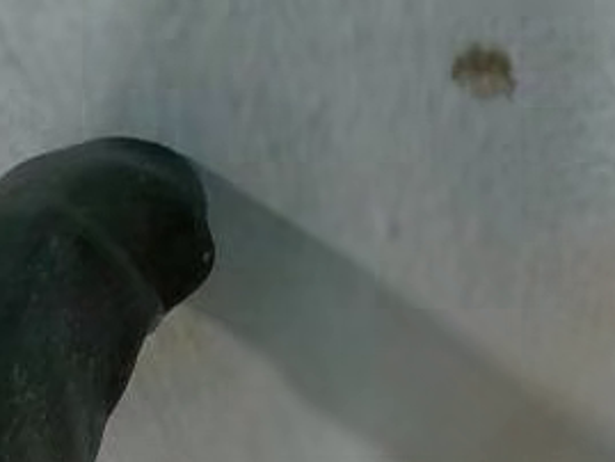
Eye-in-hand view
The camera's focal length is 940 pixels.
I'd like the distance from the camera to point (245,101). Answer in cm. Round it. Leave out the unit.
10
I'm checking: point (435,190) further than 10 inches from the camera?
no
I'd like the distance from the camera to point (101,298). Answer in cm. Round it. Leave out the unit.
8
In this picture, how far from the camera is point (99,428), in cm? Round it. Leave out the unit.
9
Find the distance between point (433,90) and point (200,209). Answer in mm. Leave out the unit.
31
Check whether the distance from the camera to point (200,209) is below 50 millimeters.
no
